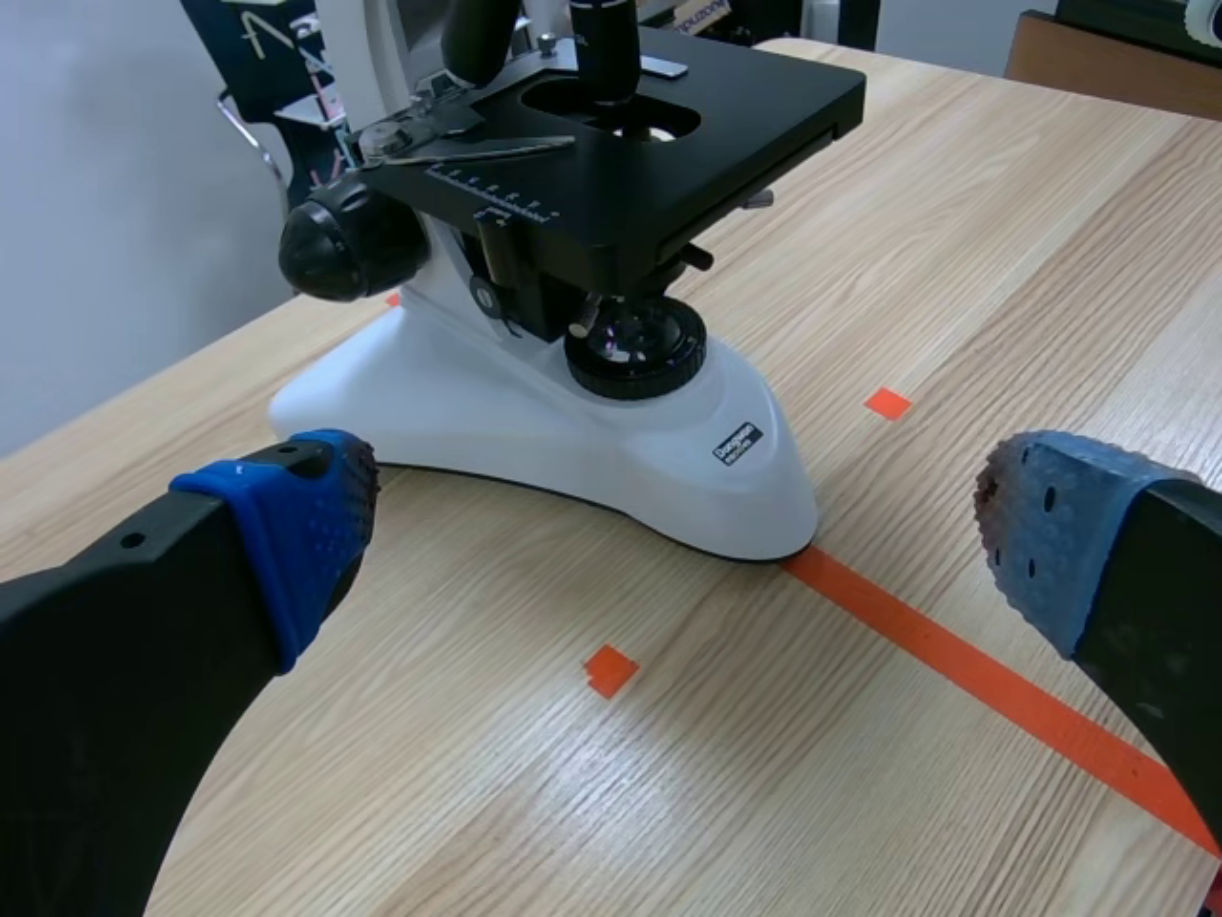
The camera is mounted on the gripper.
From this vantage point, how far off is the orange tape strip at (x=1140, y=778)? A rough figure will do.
0.27 m
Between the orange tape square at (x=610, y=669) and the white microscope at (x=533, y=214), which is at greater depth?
the orange tape square
